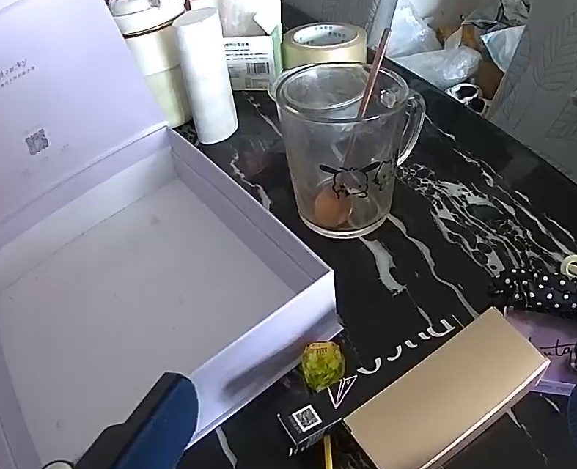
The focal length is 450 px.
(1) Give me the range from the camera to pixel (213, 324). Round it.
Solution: ~0.30m
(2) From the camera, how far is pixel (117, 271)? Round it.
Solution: ~0.34m
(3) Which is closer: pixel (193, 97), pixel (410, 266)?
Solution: pixel (410, 266)
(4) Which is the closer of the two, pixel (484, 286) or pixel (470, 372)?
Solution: pixel (470, 372)
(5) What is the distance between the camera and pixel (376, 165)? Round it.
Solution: ~0.29m
